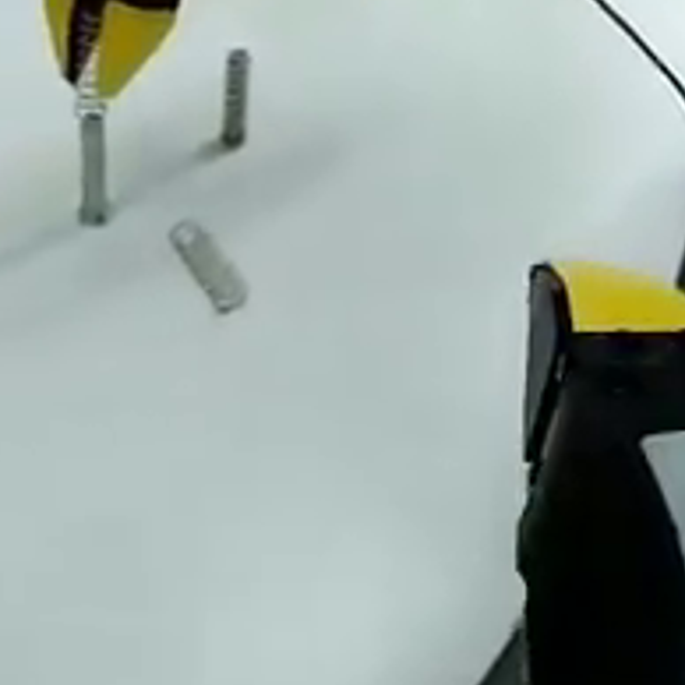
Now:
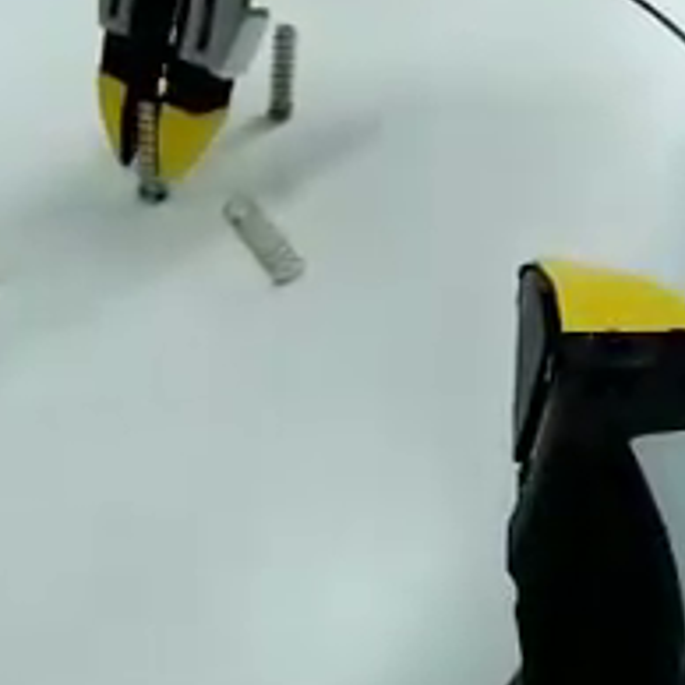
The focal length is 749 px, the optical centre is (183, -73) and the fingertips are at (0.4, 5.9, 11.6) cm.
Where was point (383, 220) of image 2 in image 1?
[335, 247]
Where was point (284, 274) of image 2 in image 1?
[228, 302]
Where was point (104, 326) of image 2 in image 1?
[55, 343]
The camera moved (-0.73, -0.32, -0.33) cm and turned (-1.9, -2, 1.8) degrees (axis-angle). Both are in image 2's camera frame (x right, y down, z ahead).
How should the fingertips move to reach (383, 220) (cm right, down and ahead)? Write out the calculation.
In image 1: (335, 247)
Lens distortion: too large to triangulate
Depth ≈ 33.4 cm
Right of the camera ≈ 9.7 cm
Down from the camera ≈ 14.2 cm
From the fingertips = (right, down, depth) − fingertips = (9.7, 14.2, 33.4) − (0.4, 5.9, 11.6) = (9.3, 8.3, 21.8) cm
Between the fingers? no
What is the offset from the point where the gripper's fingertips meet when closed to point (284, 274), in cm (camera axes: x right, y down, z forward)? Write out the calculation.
In image 1: (228, 302)
Lens distortion: too large to triangulate
Depth ≈ 29.9 cm
Right of the camera ≈ 4.4 cm
Down from the camera ≈ 15.1 cm
From the fingertips = (right, down, depth) − fingertips = (4.4, 15.1, 29.9) − (0.4, 5.9, 11.6) = (4.0, 9.2, 18.3) cm
Between the fingers? no
